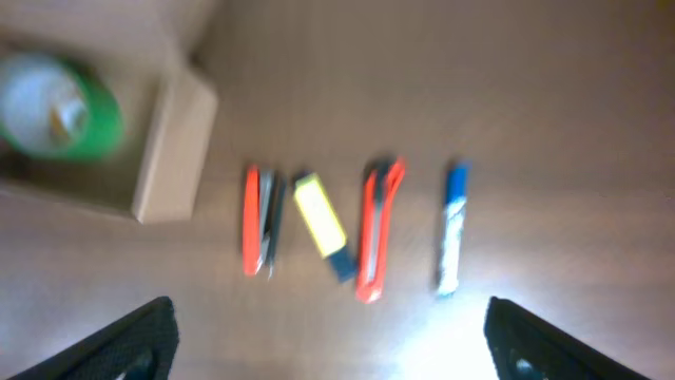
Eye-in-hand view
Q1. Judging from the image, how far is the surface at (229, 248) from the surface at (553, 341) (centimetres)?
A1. Between the surface at (229, 248) and the surface at (553, 341), the distance is 34.1 cm.

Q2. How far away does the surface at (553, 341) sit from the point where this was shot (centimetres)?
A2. Along the camera's viewing axis, the surface at (553, 341) is 6.9 cm out.

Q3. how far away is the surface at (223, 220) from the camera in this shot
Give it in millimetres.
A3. The surface at (223, 220) appears at a camera distance of 370 mm.

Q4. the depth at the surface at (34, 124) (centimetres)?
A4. The surface at (34, 124) appears at a camera distance of 34.3 cm.

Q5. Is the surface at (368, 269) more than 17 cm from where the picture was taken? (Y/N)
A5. Y.

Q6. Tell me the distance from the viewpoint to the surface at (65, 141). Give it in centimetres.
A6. The camera is separated from the surface at (65, 141) by 34.2 cm.

